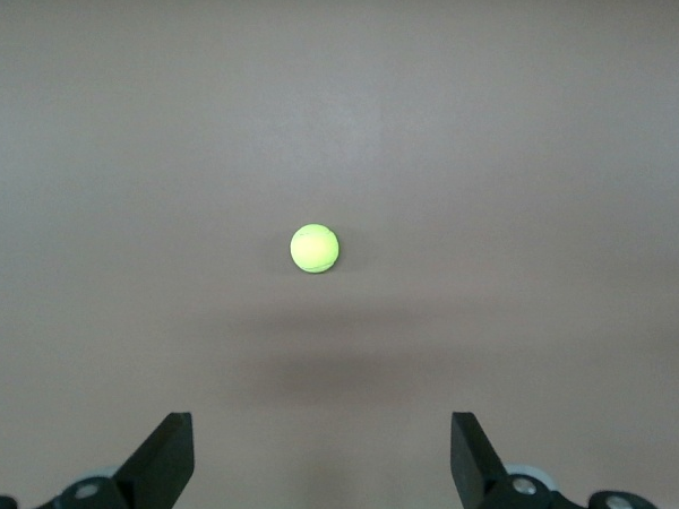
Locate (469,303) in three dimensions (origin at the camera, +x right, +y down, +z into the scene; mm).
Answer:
(189, 72, 634)

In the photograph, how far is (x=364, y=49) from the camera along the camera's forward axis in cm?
59.1

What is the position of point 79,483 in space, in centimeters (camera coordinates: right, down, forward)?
(-6.2, 5.5, 10.6)

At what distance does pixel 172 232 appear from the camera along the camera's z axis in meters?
0.63

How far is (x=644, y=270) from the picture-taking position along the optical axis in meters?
0.62

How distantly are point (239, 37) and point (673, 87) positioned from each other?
59.8cm

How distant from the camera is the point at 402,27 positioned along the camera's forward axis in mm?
586

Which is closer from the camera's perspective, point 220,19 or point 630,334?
point 220,19

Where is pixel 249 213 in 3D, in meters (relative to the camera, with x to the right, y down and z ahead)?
(-0.127, -0.059, 0.627)

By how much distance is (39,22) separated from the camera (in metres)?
0.60

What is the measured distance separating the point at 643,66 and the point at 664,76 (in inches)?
1.31

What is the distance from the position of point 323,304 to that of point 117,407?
35.5 centimetres

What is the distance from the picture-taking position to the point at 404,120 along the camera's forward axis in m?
0.60

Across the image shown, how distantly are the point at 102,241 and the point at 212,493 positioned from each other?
0.42m

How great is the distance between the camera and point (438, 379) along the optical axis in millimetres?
650

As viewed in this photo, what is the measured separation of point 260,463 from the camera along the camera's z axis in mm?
678

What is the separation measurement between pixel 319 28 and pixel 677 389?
0.74 metres

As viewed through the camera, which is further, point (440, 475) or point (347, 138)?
point (440, 475)

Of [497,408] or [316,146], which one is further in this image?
[497,408]

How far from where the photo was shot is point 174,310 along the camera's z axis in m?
0.65

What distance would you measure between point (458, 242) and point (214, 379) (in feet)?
1.36
